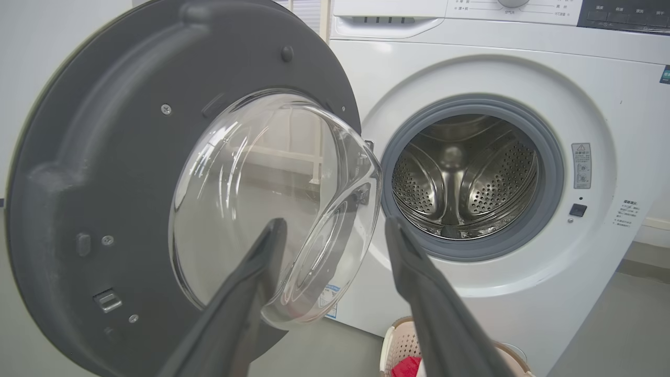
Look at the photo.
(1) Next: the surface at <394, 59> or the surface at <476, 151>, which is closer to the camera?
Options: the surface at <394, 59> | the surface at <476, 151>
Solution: the surface at <394, 59>
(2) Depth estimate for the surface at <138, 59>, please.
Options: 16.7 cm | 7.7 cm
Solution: 16.7 cm
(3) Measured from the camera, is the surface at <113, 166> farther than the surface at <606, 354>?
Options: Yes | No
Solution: No
